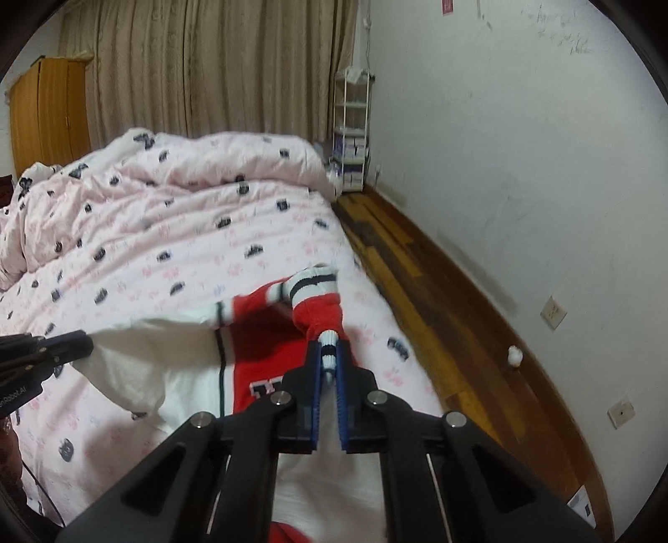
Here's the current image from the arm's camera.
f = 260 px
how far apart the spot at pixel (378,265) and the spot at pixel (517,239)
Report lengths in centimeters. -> about 69.4 centimeters
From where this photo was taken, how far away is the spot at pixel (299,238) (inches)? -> about 17.2 inches
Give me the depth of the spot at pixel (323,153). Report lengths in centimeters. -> about 200.0 centimeters
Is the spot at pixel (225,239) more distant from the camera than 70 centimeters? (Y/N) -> N
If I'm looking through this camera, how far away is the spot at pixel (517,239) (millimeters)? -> about 739 millimeters
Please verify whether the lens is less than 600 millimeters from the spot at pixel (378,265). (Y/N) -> N
